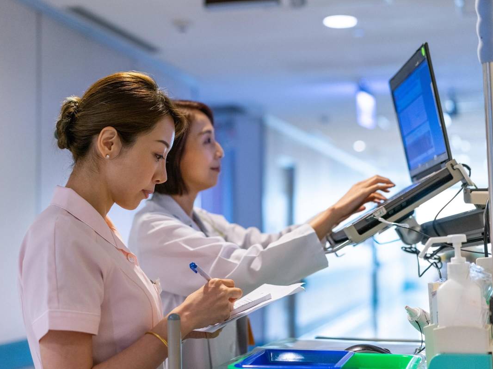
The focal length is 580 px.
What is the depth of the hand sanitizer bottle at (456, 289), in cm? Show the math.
Edges: (442, 236), (466, 326)
Physical span ~ 16.3 cm
Span in pixels = sqrt((466 - 442)**2 + (326 - 236)**2) = 93 px
Distance from the camera = focal length * physical span / span in pixels = 580 * 16.3 / 93 = 101.7 cm
